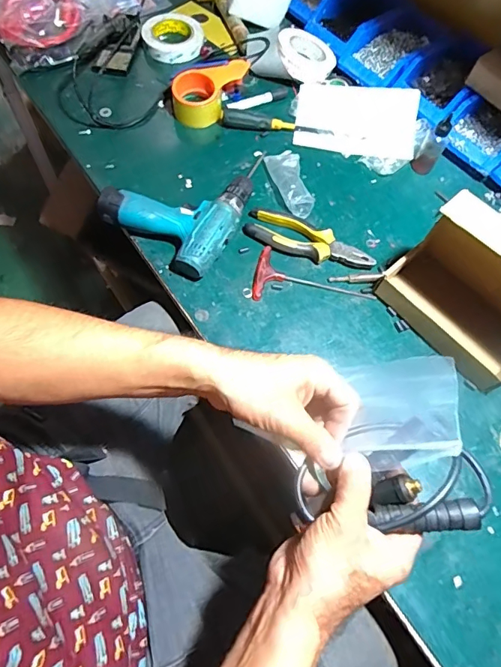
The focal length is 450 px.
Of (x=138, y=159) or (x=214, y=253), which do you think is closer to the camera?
(x=214, y=253)

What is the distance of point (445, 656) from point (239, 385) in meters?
0.377

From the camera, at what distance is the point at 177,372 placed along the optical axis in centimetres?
37.8

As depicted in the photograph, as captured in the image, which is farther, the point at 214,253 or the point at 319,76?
the point at 319,76

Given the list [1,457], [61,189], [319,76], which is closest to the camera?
[1,457]

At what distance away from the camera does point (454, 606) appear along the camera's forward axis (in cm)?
53.0

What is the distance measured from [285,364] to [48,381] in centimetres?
20.1

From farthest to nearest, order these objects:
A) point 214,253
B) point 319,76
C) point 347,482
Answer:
point 319,76
point 214,253
point 347,482

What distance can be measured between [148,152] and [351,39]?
0.452m

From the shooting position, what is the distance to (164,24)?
0.817 meters

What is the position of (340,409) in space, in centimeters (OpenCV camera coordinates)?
(7.8, 6.3, 40.7)

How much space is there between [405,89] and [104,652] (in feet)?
2.905

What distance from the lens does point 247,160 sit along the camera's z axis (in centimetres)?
74.9

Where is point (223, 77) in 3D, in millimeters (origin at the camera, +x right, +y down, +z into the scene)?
(-48, -464, 758)

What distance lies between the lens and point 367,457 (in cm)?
39.8

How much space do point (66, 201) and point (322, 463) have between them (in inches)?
35.23

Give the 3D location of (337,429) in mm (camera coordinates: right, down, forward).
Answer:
(75, 79, 407)

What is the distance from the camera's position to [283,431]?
0.389 metres

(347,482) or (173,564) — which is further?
(173,564)

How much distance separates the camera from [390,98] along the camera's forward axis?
0.778 m

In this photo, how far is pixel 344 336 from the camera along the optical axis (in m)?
0.643

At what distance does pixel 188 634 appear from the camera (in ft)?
1.617

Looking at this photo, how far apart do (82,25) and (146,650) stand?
95.9 centimetres
